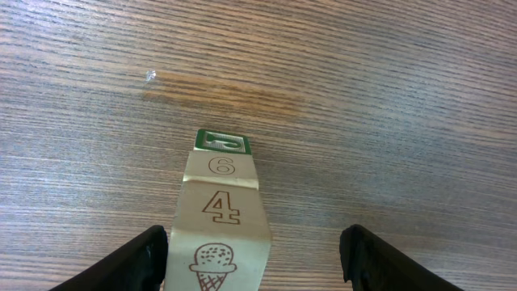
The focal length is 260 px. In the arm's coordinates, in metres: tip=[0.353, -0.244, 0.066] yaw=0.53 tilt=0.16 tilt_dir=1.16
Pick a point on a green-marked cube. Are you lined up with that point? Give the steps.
Green-marked cube: at (214, 141)
Spot straight below the gripper: (257, 239)
Offset right in the picture: about -0.017 m
Offset up in the picture: about 0.017 m
Picture right, in the arm's axes = (cos(yaw), sin(yaw)) = (cos(0.53), sin(0.53)) = (0.863, 0.506)
Picture up, in the arm's axes = (-sin(yaw), cos(yaw)) = (-0.506, 0.863)
Move = offset right * picture right + offset up * picture up = -0.017 * (0.863, 0.506) + 0.017 * (-0.506, 0.863) = (-0.023, 0.006) m
Target = tip + move = (0.353, -0.244) + (-0.023, 0.006) = (0.330, -0.238) m
Length of the move = sqrt((-0.023)^2 + 0.006^2) = 0.024 m
Lined up (within 0.02 m)? 0.024 >= 0.02, so no
